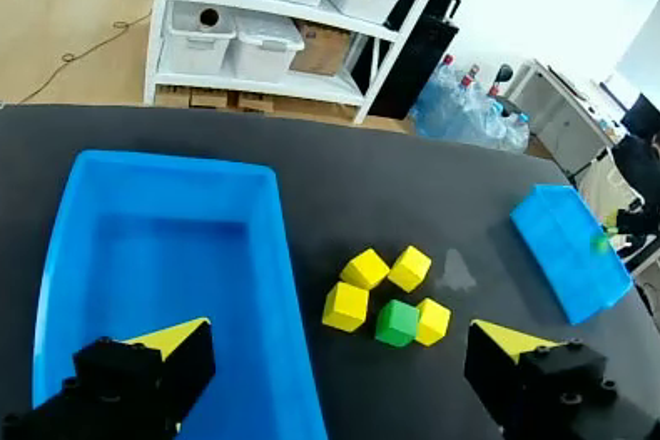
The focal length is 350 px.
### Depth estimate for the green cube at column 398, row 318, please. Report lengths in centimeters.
29.7

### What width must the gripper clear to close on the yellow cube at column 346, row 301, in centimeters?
3.6

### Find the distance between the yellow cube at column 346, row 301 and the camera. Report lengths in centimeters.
29.0

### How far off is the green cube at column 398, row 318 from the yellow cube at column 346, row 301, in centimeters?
5.1

